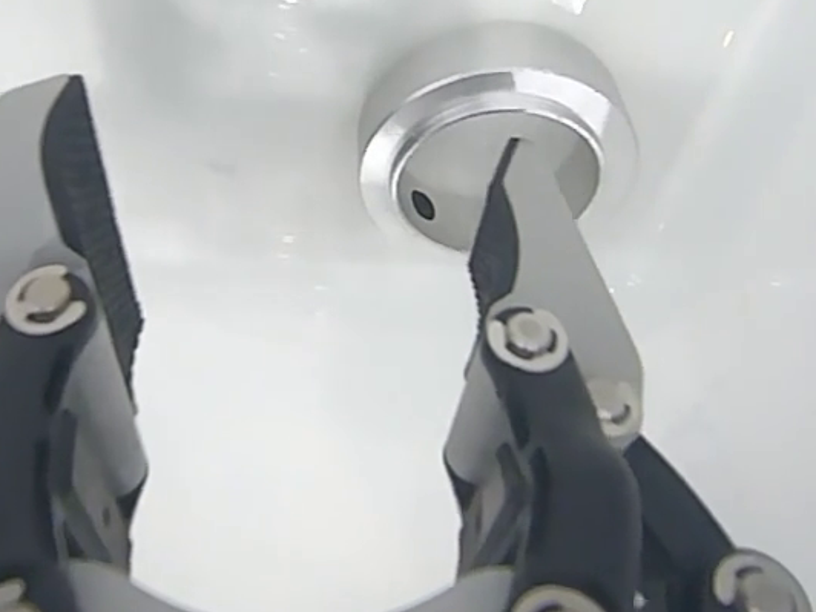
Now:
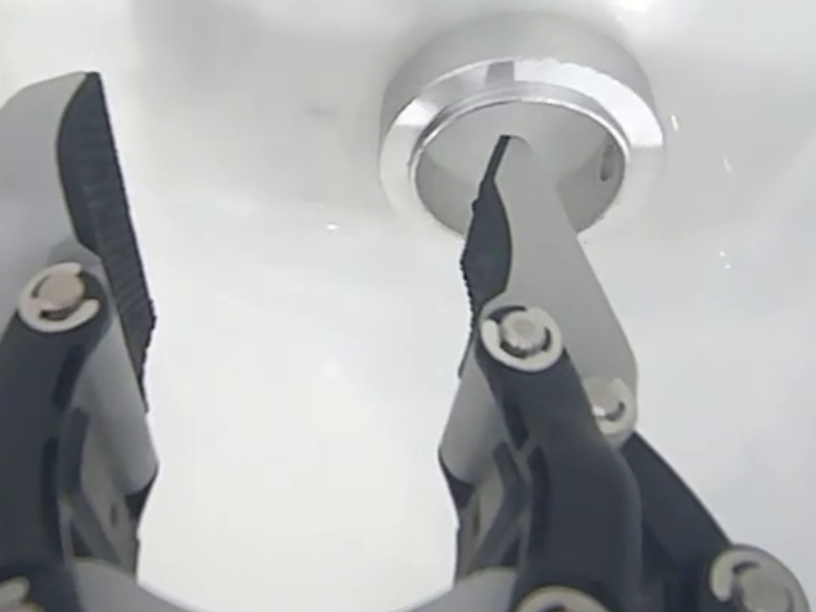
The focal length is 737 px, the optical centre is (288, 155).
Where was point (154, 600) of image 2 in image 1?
on the gripper
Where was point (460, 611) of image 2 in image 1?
on the gripper
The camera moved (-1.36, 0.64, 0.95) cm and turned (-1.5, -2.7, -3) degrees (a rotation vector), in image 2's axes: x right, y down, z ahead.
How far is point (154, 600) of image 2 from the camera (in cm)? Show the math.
Same point in image 1: it moves with the camera, so can't triangulate
Estimated depth ≈ 6.3 cm
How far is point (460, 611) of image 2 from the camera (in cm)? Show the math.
Same point in image 1: it moves with the camera, so can't triangulate
Estimated depth ≈ 6.3 cm
